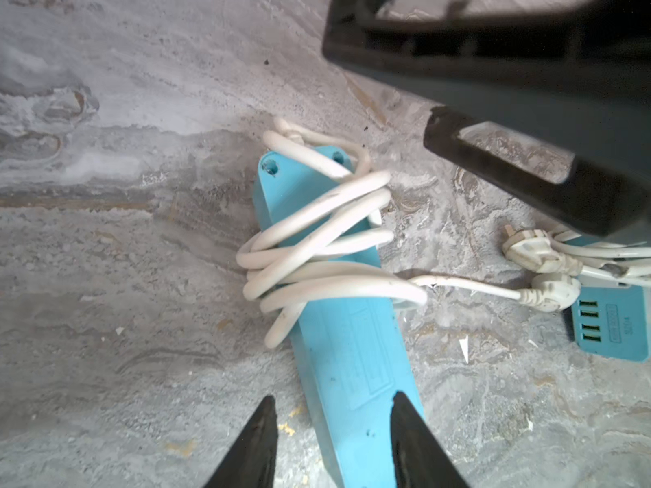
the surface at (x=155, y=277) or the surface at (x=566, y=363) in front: The surface at (x=155, y=277)
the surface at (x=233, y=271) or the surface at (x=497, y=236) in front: The surface at (x=233, y=271)
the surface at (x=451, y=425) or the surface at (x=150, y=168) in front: The surface at (x=150, y=168)
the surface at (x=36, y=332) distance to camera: 13 centimeters
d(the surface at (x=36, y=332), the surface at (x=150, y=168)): 9 centimeters
